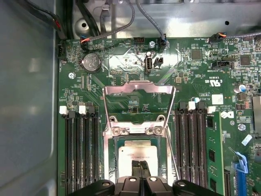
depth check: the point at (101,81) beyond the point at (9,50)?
Yes

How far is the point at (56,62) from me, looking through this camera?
Around 18.7 centimetres

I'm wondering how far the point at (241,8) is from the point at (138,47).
Around 14.9 centimetres

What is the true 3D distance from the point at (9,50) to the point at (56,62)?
Around 7.1 centimetres

